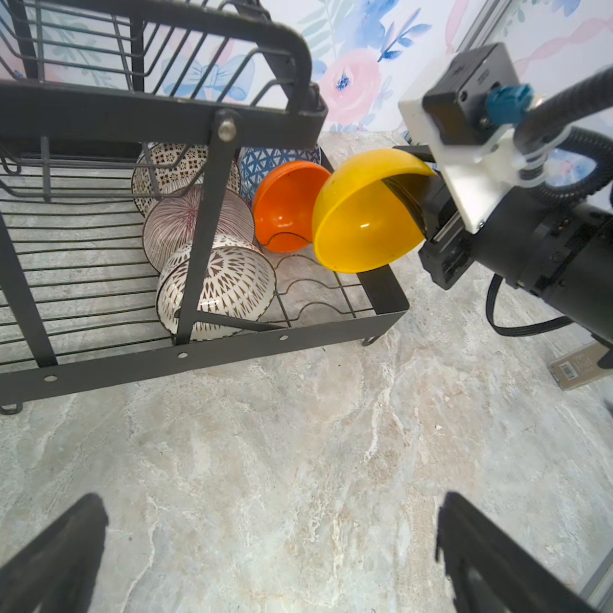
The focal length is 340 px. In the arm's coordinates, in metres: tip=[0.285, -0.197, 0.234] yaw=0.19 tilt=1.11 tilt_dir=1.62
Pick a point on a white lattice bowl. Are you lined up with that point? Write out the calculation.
White lattice bowl: pixel (241, 279)
Where the gripper would land if lowered straight down: (189, 555)
Gap right in the picture: about 0.019 m
Gap up in the picture: about 0.226 m
Picture right, in the arm's axes = (cos(yaw), sin(yaw)) = (cos(0.19), sin(0.19)) = (0.982, 0.189)
Picture up, in the arm's axes = (-sin(yaw), cos(yaw)) = (-0.189, 0.982)
Move = gap right * picture right + gap up * picture up = 0.019 * (0.982, 0.189) + 0.226 * (-0.189, 0.982) = (-0.024, 0.226) m
New position = tip + move = (0.285, -0.197) + (-0.024, 0.226) = (0.261, 0.029) m
Length of the move = sqrt((-0.024)^2 + 0.226^2) = 0.227 m
Lined up (within 0.02 m)? 0.227 >= 0.02, so no
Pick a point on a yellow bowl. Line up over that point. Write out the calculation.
Yellow bowl: pixel (367, 231)
Where the gripper would land if lowered straight down: (189, 555)
Gap right in the picture: about 0.113 m
Gap up in the picture: about 0.222 m
Picture right, in the arm's axes = (cos(yaw), sin(yaw)) = (cos(0.19), sin(0.19)) = (0.982, 0.189)
Picture up, in the arm's axes = (-sin(yaw), cos(yaw)) = (-0.189, 0.982)
Move = gap right * picture right + gap up * picture up = 0.113 * (0.982, 0.189) + 0.222 * (-0.189, 0.982) = (0.069, 0.239) m
New position = tip + move = (0.285, -0.197) + (0.069, 0.239) = (0.354, 0.042) m
Length of the move = sqrt(0.069^2 + 0.239^2) = 0.249 m
Already lined up (within 0.02 m)? 0.249 >= 0.02, so no
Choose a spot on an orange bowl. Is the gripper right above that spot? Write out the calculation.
Orange bowl: pixel (288, 190)
Where the gripper would land if lowered straight down: (189, 555)
Gap right in the picture: about 0.065 m
Gap up in the picture: about 0.343 m
Picture right, in the arm's axes = (cos(yaw), sin(yaw)) = (cos(0.19), sin(0.19)) = (0.982, 0.189)
Picture up, in the arm's axes = (-sin(yaw), cos(yaw)) = (-0.189, 0.982)
Move = gap right * picture right + gap up * picture up = 0.065 * (0.982, 0.189) + 0.343 * (-0.189, 0.982) = (-0.001, 0.349) m
New position = tip + move = (0.285, -0.197) + (-0.001, 0.349) = (0.284, 0.152) m
Length of the move = sqrt((-0.001)^2 + 0.349^2) = 0.349 m
Lined up (within 0.02 m)? 0.349 >= 0.02, so no
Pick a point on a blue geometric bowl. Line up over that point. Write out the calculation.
Blue geometric bowl: pixel (258, 160)
Where the gripper would land if lowered straight down: (189, 555)
Gap right in the picture: about 0.023 m
Gap up in the picture: about 0.362 m
Picture right, in the arm's axes = (cos(yaw), sin(yaw)) = (cos(0.19), sin(0.19)) = (0.982, 0.189)
Picture up, in the arm's axes = (-sin(yaw), cos(yaw)) = (-0.189, 0.982)
Move = gap right * picture right + gap up * picture up = 0.023 * (0.982, 0.189) + 0.362 * (-0.189, 0.982) = (-0.046, 0.360) m
New position = tip + move = (0.285, -0.197) + (-0.046, 0.360) = (0.239, 0.163) m
Length of the move = sqrt((-0.046)^2 + 0.360^2) = 0.363 m
Already lined up (within 0.02 m)? 0.363 >= 0.02, so no
